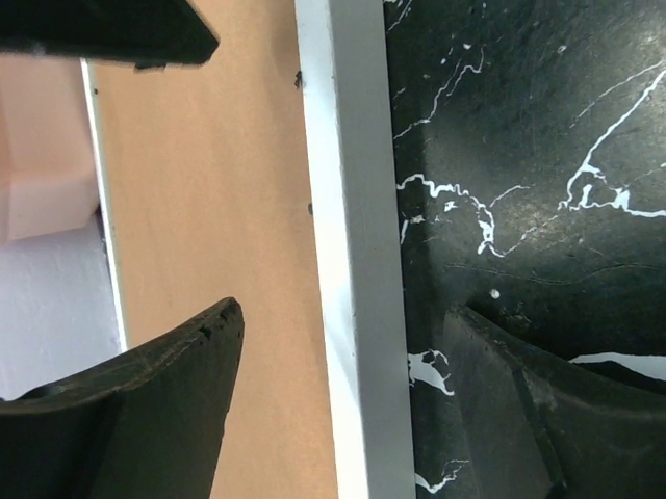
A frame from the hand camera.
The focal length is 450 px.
point x=69, y=108 camera depth - 41.4 cm
camera-to-point x=141, y=133 distance - 32.4 cm
more distant: point x=277, y=115 or point x=333, y=181 - point x=277, y=115
depth reading for point x=59, y=432 - 5.7 cm
point-to-point distance point x=141, y=133–point x=359, y=410 - 26.0 cm
farther object (point x=555, y=201 | point x=359, y=410) - point x=359, y=410
direct distance point x=555, y=201–point x=277, y=115 - 12.1 cm
